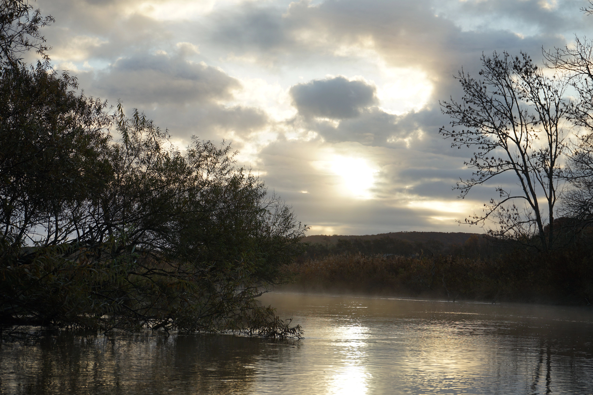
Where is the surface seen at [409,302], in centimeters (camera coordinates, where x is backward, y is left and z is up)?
(-2628, -541, -504)

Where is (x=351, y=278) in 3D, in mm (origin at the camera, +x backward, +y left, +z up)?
(-35812, -3613, -5309)

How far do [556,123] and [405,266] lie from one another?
1256 centimetres

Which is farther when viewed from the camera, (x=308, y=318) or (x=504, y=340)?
(x=308, y=318)

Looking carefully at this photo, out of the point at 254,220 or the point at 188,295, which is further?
the point at 254,220

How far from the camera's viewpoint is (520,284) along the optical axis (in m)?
26.2

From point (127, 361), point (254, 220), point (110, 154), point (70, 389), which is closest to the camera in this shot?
point (70, 389)

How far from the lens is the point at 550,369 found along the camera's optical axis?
8266mm

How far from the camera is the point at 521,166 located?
2728 centimetres

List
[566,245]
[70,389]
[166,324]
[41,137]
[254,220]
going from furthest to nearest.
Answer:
1. [566,245]
2. [254,220]
3. [166,324]
4. [41,137]
5. [70,389]

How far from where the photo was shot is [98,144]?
16250mm

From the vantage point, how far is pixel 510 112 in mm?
27281

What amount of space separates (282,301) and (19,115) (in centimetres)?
1720

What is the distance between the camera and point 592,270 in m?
22.9

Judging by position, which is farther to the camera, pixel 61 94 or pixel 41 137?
pixel 61 94

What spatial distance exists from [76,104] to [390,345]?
1226 centimetres

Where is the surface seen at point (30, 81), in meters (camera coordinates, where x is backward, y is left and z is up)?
(-14.27, 6.92, 3.02)

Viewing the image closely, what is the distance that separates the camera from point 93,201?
14.0 meters

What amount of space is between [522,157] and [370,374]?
22.6 m

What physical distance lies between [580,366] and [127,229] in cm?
843

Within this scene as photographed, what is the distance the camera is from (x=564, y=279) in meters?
24.2

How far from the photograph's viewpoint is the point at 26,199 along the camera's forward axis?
420 inches

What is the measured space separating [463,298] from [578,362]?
20643mm
